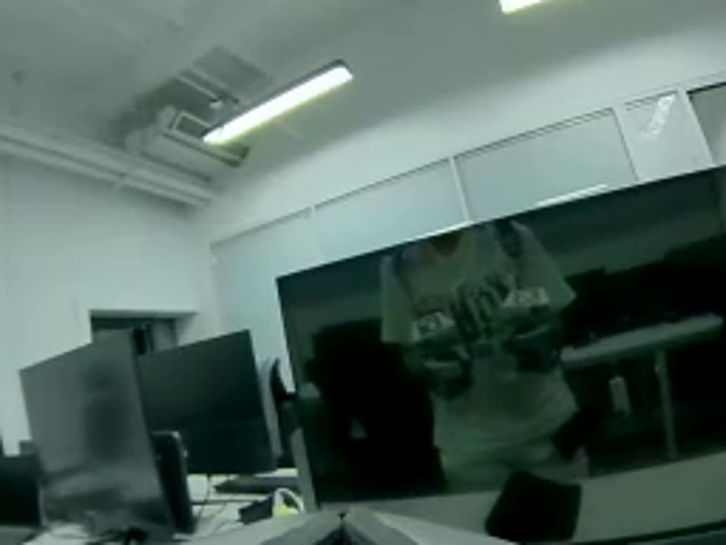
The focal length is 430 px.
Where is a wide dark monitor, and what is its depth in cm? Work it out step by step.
Pixel: (199, 393)
Edge pixels: (192, 345), (220, 473)
Apparent size = √((220 - 192)² + (473 - 345)²) = 131 px
Real size ≈ 34.7 cm
Distance from the camera = focal length · real size / apparent size = 430 · 34.7 / 131 = 113.9 cm
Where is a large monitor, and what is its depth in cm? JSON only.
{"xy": [585, 378], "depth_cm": 36.4}
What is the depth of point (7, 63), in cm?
233.1
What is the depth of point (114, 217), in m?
3.346
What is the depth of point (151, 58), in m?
2.807
